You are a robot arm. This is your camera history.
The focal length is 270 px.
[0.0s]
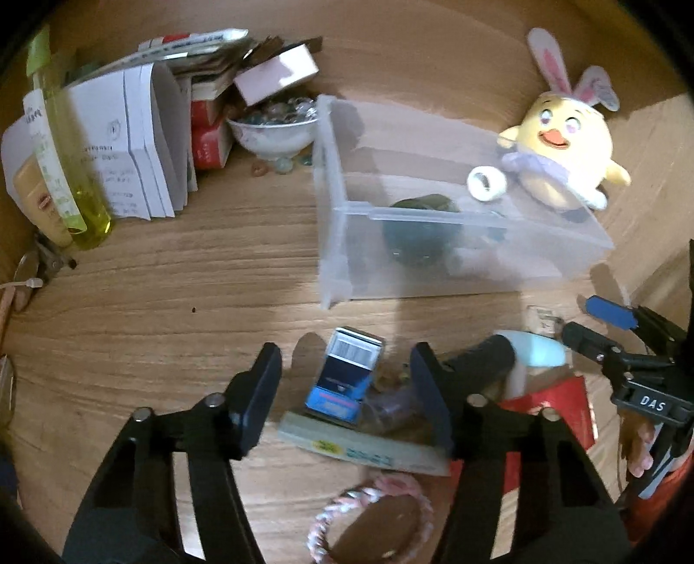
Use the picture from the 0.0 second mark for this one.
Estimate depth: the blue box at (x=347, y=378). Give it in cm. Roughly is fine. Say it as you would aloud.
Thirteen centimetres.
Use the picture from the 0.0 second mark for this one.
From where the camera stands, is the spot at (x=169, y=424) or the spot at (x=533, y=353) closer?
The spot at (x=169, y=424).
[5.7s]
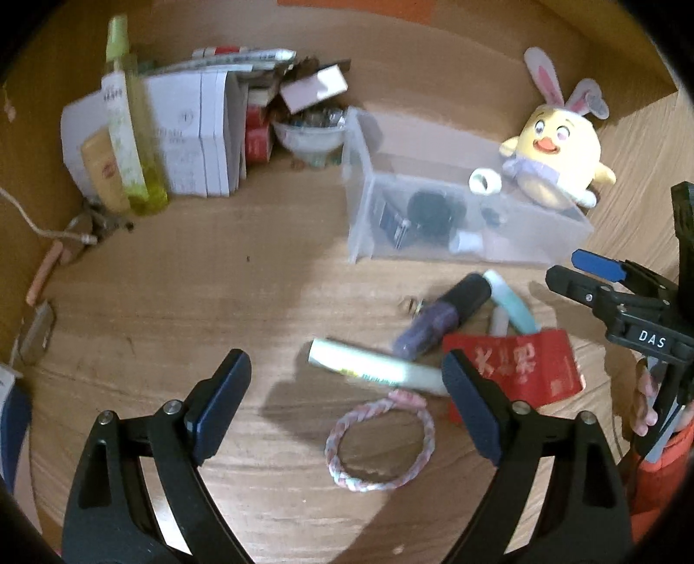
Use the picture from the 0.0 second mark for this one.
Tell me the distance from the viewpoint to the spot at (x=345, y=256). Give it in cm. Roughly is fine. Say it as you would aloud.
Twelve centimetres.
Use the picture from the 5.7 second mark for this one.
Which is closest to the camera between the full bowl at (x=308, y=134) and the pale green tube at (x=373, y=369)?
The pale green tube.
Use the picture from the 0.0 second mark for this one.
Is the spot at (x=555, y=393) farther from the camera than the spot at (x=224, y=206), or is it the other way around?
The spot at (x=224, y=206).
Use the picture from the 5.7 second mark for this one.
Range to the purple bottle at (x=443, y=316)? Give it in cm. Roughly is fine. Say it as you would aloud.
Sixteen centimetres.
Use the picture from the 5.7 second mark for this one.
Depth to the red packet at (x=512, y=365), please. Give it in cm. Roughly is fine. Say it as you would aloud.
Fifteen centimetres.
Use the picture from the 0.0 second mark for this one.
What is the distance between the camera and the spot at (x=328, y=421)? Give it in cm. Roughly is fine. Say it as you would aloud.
Twelve centimetres.
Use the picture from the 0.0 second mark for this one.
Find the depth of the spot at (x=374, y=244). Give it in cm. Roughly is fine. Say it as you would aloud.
Twelve centimetres.
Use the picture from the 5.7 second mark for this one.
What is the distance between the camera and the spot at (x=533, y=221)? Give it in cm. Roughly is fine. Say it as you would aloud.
Eighteen centimetres.
